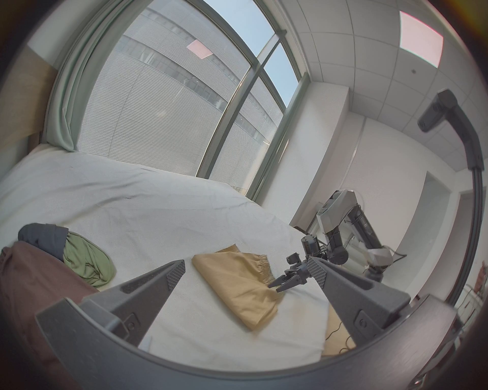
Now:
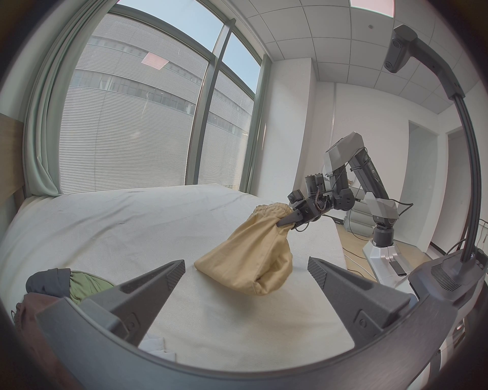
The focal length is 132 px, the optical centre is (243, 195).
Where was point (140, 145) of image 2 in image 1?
[164, 126]
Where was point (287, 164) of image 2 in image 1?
[298, 183]
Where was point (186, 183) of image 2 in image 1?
[198, 175]
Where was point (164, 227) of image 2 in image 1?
[168, 213]
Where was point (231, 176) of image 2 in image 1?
[241, 179]
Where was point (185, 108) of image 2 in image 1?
[216, 102]
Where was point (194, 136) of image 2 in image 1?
[217, 132]
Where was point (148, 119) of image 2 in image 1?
[179, 103]
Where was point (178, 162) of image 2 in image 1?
[196, 152]
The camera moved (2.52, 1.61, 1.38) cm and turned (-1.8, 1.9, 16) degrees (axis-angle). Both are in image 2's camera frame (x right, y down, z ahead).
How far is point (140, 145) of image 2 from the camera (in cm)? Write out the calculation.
Match in image 1: (164, 126)
Lens distortion: too large to triangulate
Depth by eye ≈ 97.3 cm
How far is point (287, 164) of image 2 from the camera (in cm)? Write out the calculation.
Match in image 1: (298, 183)
Lens distortion: small
With the camera's turn undone = (298, 183) rotated by (1.8, -1.9, -16) degrees = (287, 165)
Disparity in y = 165 − 164 = 1 px, too small to triangulate
Depth by eye ≈ 205.4 cm
